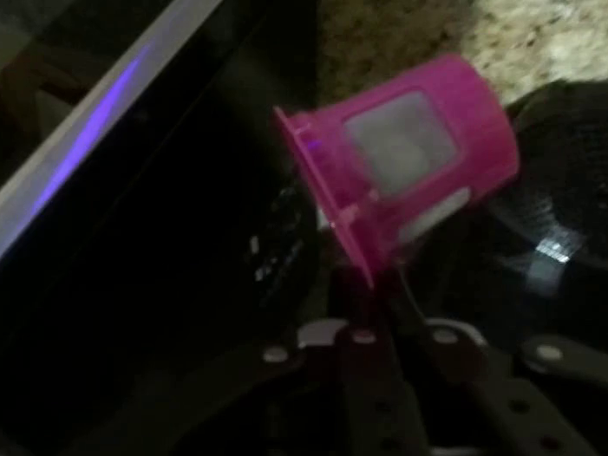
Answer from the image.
Query: From where this photo was taken, how far away is the tapered magenta plastic cup at <409, 153>, in m?
Result: 0.149
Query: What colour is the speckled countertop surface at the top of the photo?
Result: The speckled surface is a mix of beige and brown.
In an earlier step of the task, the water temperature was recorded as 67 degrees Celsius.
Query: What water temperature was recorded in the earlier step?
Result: The recorded water temperature was 67 degrees Celsius.
Query: Which one is less deep in the scene, the spot at <395, 364> or the spot at <369, 232>?
Result: spot at <395, 364>
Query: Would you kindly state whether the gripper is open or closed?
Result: The gripper appears to be closed, with its tips together at the edge of the pink item.
Query: camera to the spot at <58, 164> distance pls
In m, please.
Result: 0.203
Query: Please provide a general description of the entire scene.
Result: A bright pink, cup-shaped plastic item with pale mesh-like panels appears in front of a speckled countertop. Dark, glossy objects lie on either side of it, and a silver edge with a purple reflection crosses the upper left. Dark mechanical gripper parts with light round fasteners are visible along the bottom of the dim, slightly blurry image.
Query: What's the depth of the spot at <383, 177> in this frame, in m?
Result: 0.148
